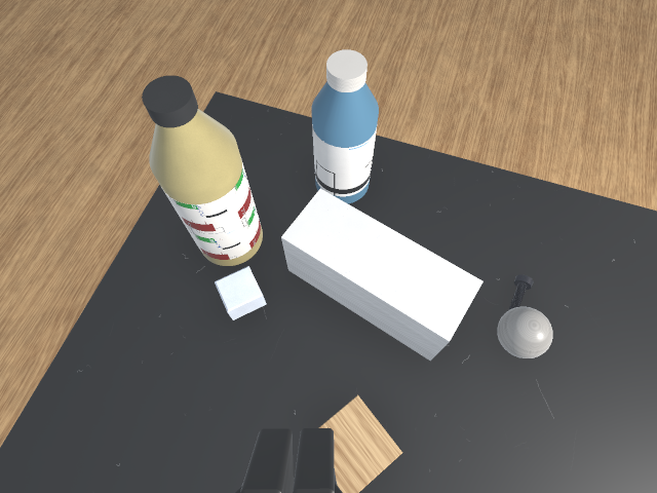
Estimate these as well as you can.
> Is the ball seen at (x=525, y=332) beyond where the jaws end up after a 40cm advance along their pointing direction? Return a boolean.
False
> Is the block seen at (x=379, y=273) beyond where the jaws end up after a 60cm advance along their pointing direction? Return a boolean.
False
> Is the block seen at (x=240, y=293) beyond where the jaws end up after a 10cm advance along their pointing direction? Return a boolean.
True
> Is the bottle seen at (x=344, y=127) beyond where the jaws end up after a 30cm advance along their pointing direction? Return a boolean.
False
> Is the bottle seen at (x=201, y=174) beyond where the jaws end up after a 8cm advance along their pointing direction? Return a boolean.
True
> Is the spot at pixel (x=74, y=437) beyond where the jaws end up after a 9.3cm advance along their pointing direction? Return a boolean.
True
